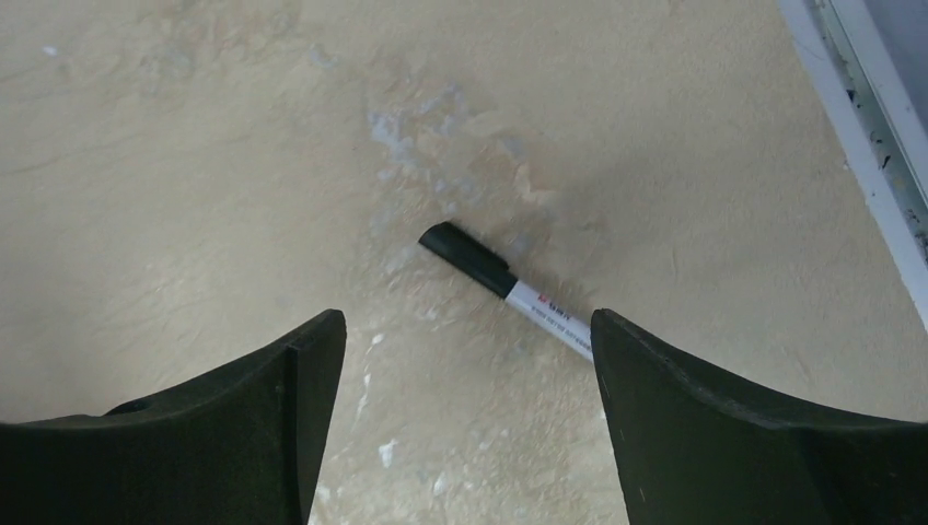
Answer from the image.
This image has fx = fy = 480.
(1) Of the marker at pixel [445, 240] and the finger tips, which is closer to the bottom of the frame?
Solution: the finger tips
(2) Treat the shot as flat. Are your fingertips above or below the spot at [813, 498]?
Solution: above
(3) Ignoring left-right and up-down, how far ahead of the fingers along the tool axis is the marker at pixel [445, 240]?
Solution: roughly 48 mm
